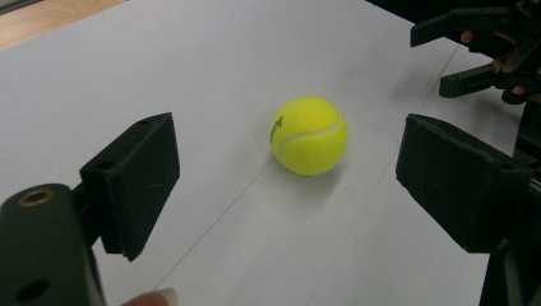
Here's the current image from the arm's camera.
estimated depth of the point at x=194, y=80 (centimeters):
30.2
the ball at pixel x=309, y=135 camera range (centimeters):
20.9
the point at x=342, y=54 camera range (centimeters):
37.2
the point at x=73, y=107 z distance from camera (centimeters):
26.0
